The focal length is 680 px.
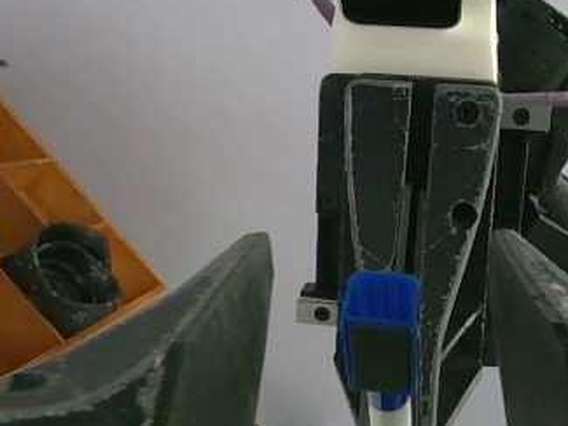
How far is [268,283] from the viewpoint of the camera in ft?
0.45

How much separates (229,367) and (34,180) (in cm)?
63.3

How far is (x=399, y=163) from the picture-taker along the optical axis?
21.3cm

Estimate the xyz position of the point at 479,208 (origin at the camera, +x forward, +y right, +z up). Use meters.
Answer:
(0.207, 0.061, 0.001)

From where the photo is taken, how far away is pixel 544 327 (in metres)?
0.09

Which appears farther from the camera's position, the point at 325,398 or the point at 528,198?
the point at 325,398

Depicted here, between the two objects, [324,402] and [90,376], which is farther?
[324,402]

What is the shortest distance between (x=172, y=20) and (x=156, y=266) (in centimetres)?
26.6

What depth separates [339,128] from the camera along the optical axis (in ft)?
0.75

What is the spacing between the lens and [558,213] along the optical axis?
12.04 inches

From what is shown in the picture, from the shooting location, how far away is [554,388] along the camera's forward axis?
8.2cm

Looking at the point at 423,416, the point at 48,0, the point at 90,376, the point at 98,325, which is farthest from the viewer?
the point at 48,0

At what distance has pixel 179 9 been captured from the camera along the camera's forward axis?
2.323 ft

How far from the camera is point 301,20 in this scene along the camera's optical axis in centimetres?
69.1

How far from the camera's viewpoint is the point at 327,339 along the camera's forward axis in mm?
779

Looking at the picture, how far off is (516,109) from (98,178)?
604 mm

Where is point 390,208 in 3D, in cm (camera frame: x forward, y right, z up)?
(21.1, 3.3, 0.1)

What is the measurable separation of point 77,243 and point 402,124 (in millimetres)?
442

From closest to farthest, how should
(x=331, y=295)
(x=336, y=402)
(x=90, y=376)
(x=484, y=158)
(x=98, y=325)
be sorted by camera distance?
(x=90, y=376), (x=484, y=158), (x=331, y=295), (x=98, y=325), (x=336, y=402)

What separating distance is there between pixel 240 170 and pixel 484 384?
35.5 centimetres

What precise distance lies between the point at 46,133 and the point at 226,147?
0.19m

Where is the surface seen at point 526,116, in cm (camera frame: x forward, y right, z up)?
(23.0, 8.6, 3.4)

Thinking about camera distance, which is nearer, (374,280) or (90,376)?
(90,376)
